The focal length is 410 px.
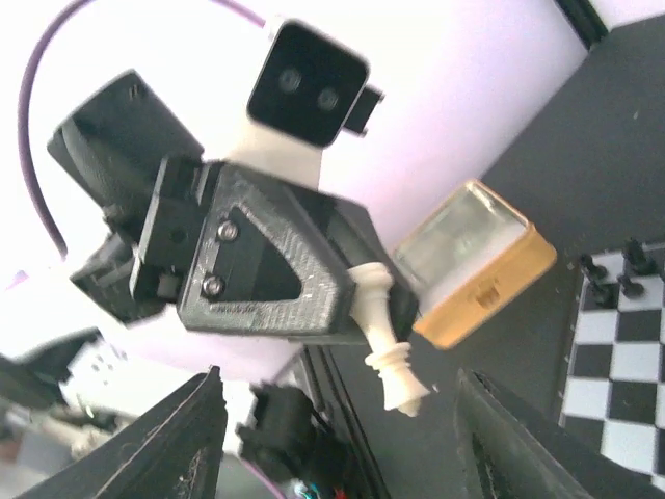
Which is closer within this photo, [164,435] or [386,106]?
[164,435]

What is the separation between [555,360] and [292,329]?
1.142ft

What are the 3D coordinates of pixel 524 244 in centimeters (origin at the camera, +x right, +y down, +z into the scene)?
(21.2, -0.6, 43.7)

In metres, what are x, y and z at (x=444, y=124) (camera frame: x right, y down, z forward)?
(0.205, -0.224, 0.718)

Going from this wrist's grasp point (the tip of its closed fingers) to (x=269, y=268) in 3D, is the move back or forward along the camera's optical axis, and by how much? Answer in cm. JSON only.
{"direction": "forward", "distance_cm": 5.8}

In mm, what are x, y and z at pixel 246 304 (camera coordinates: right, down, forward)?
(-27, 17, 133)

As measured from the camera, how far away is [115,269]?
0.877 ft

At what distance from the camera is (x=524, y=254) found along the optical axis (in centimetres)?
44.2

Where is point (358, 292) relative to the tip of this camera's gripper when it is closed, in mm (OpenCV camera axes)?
(6, -22, 16)

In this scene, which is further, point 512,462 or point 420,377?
point 420,377

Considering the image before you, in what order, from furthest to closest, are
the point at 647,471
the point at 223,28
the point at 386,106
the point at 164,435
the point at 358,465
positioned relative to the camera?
the point at 386,106, the point at 223,28, the point at 358,465, the point at 647,471, the point at 164,435

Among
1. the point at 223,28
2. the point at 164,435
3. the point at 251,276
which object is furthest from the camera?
the point at 223,28

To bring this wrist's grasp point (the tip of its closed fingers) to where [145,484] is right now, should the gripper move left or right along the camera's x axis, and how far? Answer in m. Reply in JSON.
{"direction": "left", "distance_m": 0.029}

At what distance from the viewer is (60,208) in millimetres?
627

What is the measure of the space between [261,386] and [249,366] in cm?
34.6

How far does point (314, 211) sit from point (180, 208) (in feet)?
0.175

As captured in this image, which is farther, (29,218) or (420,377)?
(29,218)

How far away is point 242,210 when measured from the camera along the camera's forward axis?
14.3 centimetres

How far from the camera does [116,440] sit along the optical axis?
62 millimetres

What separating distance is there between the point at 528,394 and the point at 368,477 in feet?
0.665

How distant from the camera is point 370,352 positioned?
61.7 cm

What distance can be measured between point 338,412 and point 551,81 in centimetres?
68.6

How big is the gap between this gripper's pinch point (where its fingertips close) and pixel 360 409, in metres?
0.493

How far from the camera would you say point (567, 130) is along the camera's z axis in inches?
22.82

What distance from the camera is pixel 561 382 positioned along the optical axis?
0.345 metres

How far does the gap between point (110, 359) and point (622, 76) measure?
749 millimetres

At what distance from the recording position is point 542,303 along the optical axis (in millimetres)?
428
